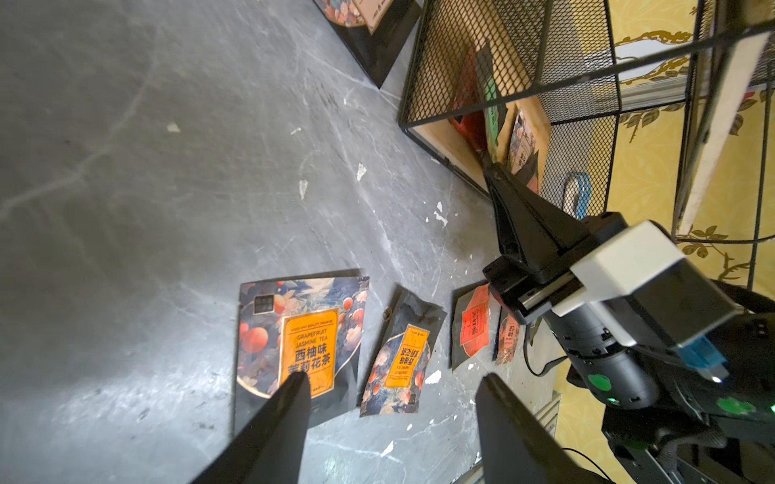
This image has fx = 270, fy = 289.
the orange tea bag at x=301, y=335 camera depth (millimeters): 158
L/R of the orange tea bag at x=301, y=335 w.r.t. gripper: left
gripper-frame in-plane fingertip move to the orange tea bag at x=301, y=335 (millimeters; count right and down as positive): (-52, 32)
